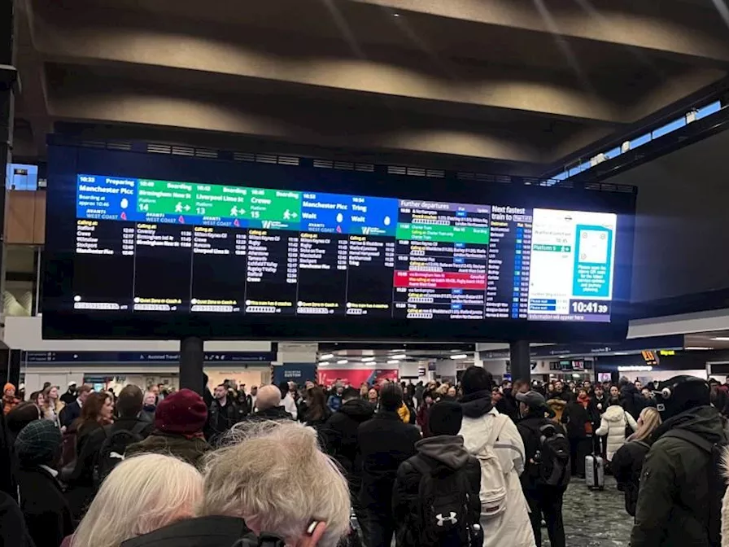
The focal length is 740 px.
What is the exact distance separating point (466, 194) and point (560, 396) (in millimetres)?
6172

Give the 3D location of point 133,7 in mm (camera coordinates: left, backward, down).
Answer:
(3089, -9991, -3552)

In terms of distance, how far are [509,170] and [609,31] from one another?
228 inches

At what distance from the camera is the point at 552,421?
682cm

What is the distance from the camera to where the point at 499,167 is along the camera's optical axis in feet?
49.7

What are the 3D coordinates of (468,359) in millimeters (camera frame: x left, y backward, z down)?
(-4448, -31349, 3675)

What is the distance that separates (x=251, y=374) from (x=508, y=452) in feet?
52.1

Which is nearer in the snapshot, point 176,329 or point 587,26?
point 176,329

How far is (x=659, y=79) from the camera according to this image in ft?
38.8

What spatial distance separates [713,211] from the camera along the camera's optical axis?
1458 centimetres

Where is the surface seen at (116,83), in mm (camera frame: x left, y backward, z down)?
(4020, -12160, -3089)

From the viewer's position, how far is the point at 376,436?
539 cm

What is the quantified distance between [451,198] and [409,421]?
12.4ft

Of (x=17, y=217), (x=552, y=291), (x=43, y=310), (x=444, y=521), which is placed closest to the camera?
(x=444, y=521)

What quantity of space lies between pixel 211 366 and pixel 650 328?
1124cm

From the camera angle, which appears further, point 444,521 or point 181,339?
point 181,339

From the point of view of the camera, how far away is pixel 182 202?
25.3 feet

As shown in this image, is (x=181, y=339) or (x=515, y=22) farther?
(x=515, y=22)

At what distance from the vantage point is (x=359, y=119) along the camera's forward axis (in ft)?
43.9

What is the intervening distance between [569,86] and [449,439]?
377 inches

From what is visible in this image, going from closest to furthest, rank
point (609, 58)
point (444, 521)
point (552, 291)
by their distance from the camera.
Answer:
point (444, 521)
point (552, 291)
point (609, 58)

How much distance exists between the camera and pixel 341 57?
438 inches

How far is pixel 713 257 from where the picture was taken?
15984 millimetres
